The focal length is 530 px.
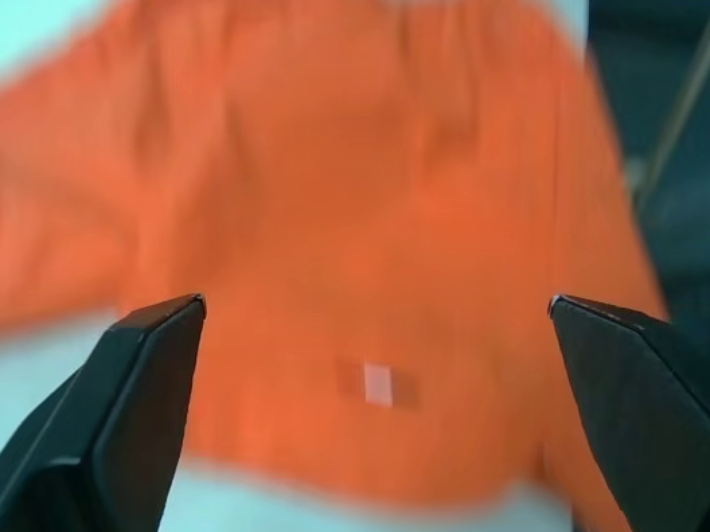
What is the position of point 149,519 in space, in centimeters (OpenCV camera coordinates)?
(-2.9, 3.6, 7.1)

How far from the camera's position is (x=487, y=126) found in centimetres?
29.3

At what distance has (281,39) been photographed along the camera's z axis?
356mm

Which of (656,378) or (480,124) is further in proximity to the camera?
(480,124)

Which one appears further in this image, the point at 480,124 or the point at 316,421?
the point at 480,124

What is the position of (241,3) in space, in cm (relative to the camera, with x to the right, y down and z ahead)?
(-8.4, -19.5, 39.3)

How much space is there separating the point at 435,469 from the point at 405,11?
0.280 metres

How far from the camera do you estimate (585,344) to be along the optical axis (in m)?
0.095

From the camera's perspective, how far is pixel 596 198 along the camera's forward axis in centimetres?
25.4

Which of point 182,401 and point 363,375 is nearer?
point 182,401

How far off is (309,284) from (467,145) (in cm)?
11.7

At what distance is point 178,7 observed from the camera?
39.8 centimetres

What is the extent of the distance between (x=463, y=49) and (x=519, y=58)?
3.3cm

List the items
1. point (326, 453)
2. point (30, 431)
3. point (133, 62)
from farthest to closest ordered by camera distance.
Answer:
point (133, 62)
point (326, 453)
point (30, 431)

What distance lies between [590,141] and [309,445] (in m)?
0.200

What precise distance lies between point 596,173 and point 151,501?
25.1cm

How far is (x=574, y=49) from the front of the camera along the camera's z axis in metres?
0.314

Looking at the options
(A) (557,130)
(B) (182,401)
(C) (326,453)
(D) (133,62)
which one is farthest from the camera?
(D) (133,62)

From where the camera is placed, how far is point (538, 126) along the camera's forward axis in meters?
0.285

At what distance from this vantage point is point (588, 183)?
0.851 feet

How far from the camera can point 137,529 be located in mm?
67

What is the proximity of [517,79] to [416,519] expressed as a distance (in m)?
0.238

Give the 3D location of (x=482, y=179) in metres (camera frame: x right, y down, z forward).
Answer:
(0.065, -0.044, 0.275)
